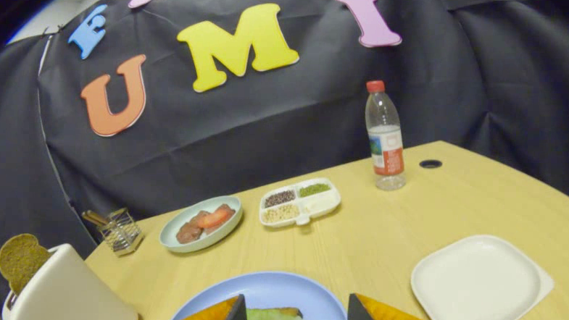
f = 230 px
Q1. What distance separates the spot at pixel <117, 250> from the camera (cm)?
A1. The spot at pixel <117, 250> sits 43.2 centimeters from the camera.

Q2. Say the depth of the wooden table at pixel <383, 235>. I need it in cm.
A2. Along the camera's viewing axis, the wooden table at pixel <383, 235> is 29.5 centimeters out.

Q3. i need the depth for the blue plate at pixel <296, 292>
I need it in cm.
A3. From the lens, the blue plate at pixel <296, 292> is about 21.5 centimeters away.

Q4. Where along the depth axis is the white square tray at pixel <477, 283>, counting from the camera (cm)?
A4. The distance between the lens and the white square tray at pixel <477, 283> is 14.4 centimeters.

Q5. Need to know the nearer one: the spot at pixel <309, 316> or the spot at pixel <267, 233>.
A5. Between the spot at pixel <267, 233> and the spot at pixel <309, 316>, the nearer to the camera turns out to be the spot at pixel <309, 316>.

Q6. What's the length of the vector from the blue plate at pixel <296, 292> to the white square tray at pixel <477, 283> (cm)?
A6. Measured in 3D, the distance from the blue plate at pixel <296, 292> to the white square tray at pixel <477, 283> is 20.6 centimeters.

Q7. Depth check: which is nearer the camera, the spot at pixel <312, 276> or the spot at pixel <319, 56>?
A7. Of the two, the spot at pixel <312, 276> and the spot at pixel <319, 56>, the one nearest the camera is the spot at pixel <312, 276>.

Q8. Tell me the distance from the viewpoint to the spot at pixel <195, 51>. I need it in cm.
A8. The camera is separated from the spot at pixel <195, 51> by 68.1 centimeters.

